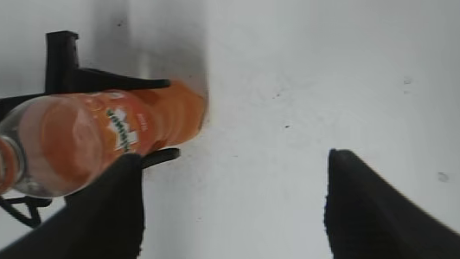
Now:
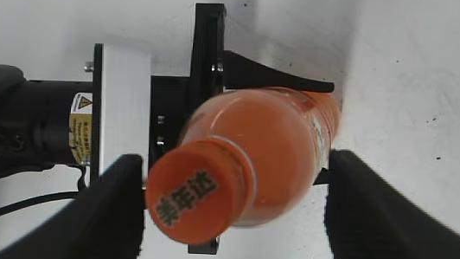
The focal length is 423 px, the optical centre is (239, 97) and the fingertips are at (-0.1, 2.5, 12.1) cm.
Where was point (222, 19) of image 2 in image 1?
[71, 42]
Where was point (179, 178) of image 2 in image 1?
out of view
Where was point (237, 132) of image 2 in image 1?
[13, 127]
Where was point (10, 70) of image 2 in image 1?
out of view
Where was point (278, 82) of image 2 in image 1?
[111, 85]
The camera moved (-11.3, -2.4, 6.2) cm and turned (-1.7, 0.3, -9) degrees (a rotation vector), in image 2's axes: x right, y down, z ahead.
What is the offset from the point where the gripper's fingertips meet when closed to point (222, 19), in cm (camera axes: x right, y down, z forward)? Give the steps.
Same point in image 1: (71, 42)
Lens distortion: small
With the camera's turn undone = (71, 42) rotated by (1.7, -0.3, 9) degrees = (79, 3)
Disparity in x = 79 - 222 = -143 px
Pixels from centre = 79 - 239 = -160 px
Depth = (focal length × move right - pixels from centre × move ahead) / disparity = (423 × (-11.3) - (-160) × 6.2) / (-143) = (-4779.9 - (-992)) / (-143) = -3787.9 / (-143) = 26.5 cm
Right of the camera = (x - centre x) × depth / focal length = (222 - 239) × 26.5 / 423 = -1.1 cm
Down from the camera = (y - centre y) × depth / focal length = (19 - 97) × 26.5 / 423 = -4.9 cm
Offset = (right, down, depth) - fingertips = (-1.1, -4.9, 26.5) - (-0.1, 2.5, 12.1) = (-1.0, -7.4, 14.4) cm
Between the fingers? no
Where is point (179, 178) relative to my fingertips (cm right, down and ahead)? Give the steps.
Same point in image 1: out of view, so can't triangulate
Estimated depth ≈ 11.9 cm
Right of the camera = (x - centre x) × depth / focal length = (179 - 239) × 11.9 / 423 = -1.7 cm
Down from the camera = (y - centre y) × depth / focal length = (178 - 97) × 11.9 / 423 = 2.3 cm
Offset = (right, down, depth) - fingertips = (-1.7, 2.3, 11.9) - (-0.1, 2.5, 12.1) = (-1.6, -0.2, -0.2) cm
Between the fingers? yes
